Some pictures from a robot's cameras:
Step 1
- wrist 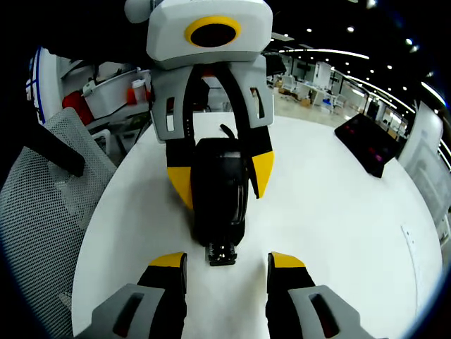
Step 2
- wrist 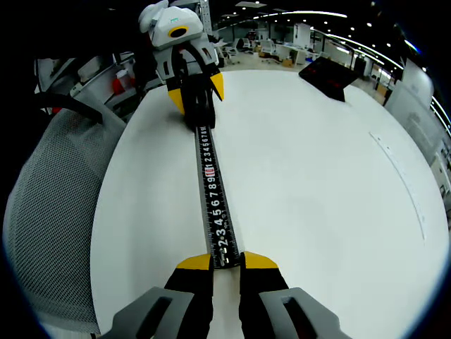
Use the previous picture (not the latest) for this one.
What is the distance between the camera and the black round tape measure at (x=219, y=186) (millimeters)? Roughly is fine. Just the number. 106
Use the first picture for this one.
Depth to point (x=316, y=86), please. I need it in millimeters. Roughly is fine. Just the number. 3548
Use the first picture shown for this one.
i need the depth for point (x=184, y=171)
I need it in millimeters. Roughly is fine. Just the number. 119
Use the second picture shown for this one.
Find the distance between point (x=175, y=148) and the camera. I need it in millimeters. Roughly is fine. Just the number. 211
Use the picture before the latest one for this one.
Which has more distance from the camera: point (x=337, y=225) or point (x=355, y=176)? point (x=355, y=176)
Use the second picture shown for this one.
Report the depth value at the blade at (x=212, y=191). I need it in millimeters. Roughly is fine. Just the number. 152
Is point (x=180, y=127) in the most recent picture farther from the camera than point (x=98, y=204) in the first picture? yes
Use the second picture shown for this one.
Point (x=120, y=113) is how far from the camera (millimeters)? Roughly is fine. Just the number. 1151
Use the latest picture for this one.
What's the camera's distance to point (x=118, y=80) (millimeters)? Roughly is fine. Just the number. 726
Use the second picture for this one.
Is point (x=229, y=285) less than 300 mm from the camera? yes
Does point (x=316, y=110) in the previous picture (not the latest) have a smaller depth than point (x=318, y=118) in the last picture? no
